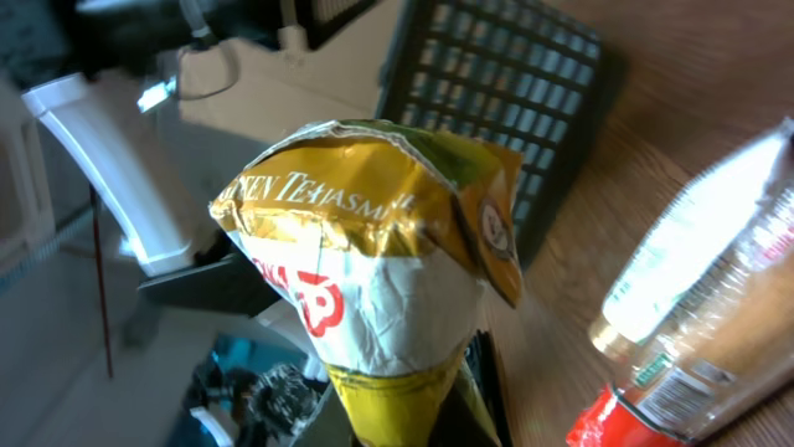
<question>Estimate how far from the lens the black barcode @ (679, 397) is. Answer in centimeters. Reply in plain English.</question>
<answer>The black barcode @ (679, 397) appears at a camera distance of 24.6 centimeters.</answer>
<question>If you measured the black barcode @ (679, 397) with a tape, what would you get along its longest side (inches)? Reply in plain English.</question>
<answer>In the real world, the longest dimension of the black barcode @ (679, 397) is about 1.5 inches.</answer>
